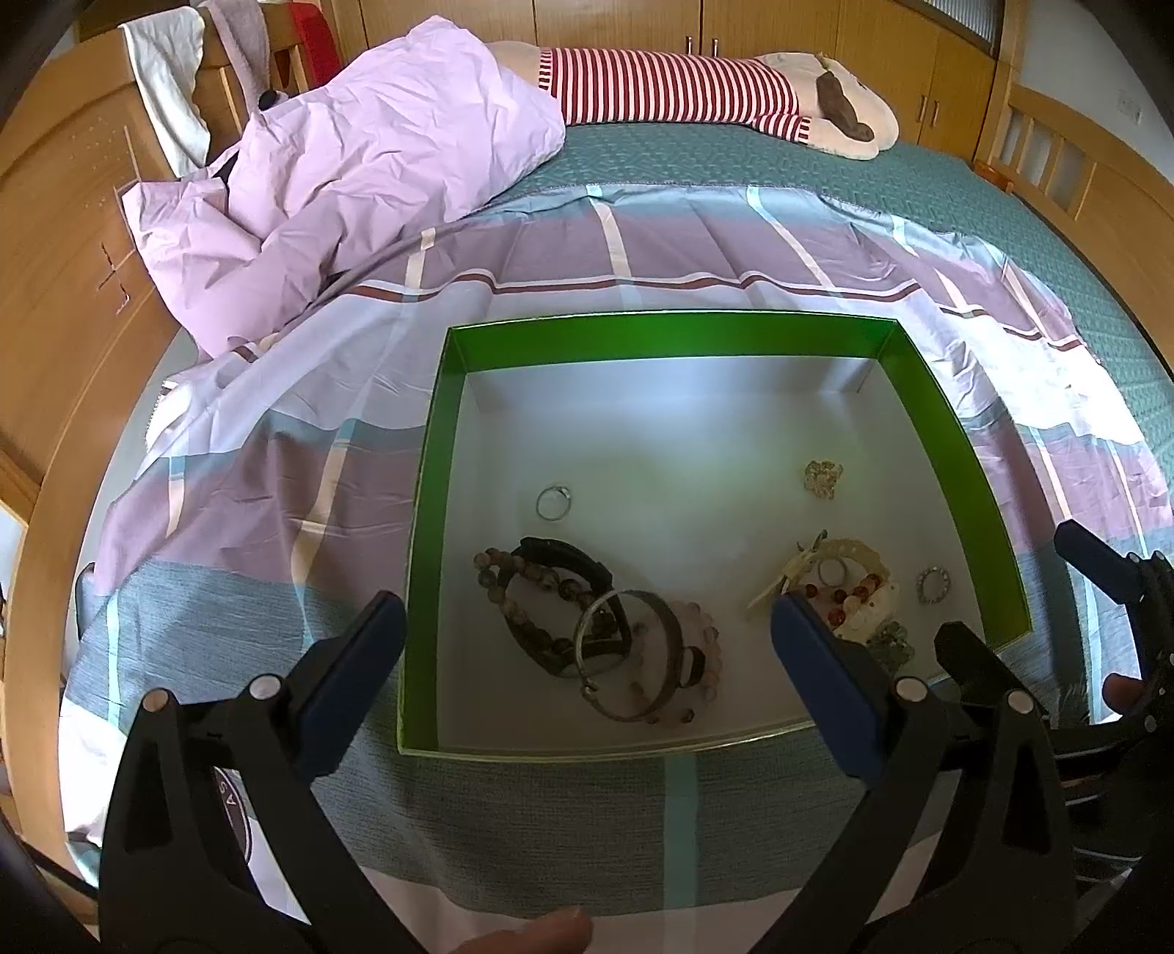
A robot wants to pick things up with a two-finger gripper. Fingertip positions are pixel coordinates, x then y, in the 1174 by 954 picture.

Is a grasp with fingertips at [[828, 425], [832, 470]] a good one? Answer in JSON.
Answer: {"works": false, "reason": "finger_hits_object"}

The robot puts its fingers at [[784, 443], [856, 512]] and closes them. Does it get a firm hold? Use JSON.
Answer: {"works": true}

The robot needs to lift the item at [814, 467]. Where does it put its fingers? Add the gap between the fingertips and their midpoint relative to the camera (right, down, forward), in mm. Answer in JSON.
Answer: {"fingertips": [[819, 455], [823, 506]], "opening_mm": 35, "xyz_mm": [141, 7, 246]}

